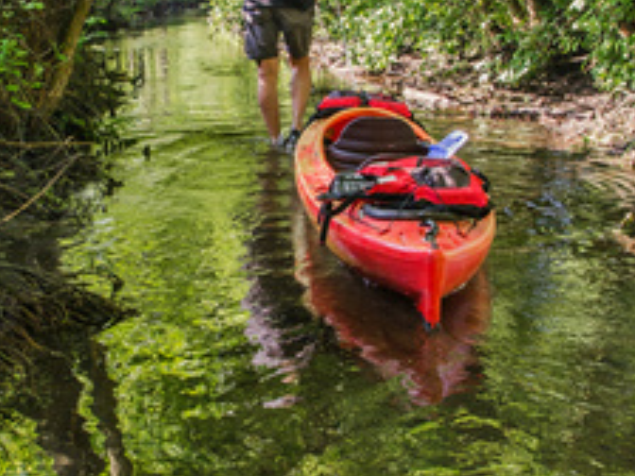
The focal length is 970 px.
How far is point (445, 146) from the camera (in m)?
5.883
